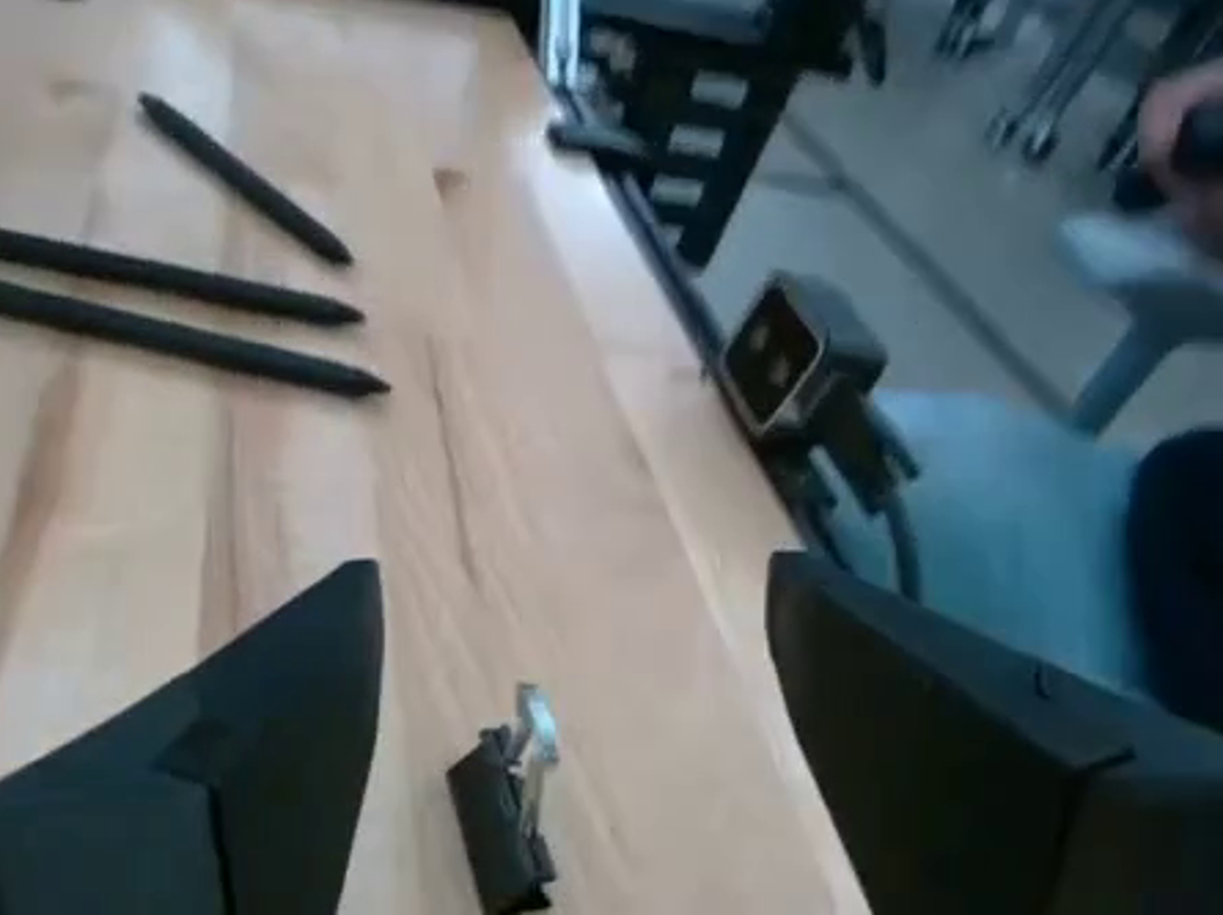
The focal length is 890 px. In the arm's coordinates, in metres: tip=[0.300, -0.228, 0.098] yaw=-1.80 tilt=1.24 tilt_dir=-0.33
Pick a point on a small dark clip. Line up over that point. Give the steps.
Small dark clip: pixel (501, 803)
Going straight down, the gripper lands at: (392, 911)
Offset right in the image ≈ 0.018 m
Offset up in the image ≈ 0.016 m
Image right, in the arm's axes = (cos(yaw), sin(yaw)) = (cos(-1.80), sin(-1.80)) = (-0.227, -0.974)
Image up, in the arm's axes = (-sin(yaw), cos(yaw)) = (0.974, -0.227)
Move = offset right × image right + offset up × image up = 0.018 × (-0.227, -0.974) + 0.016 × (0.974, -0.227) = (0.011, -0.021) m
New position = tip + move = (0.300, -0.228) + (0.011, -0.021) = (0.311, -0.249) m
Length of the move = √(0.011² + (-0.021)²) = 0.024 m
Lined up before the move (within 0.02 m)? 0.024 ≥ 0.02, so no
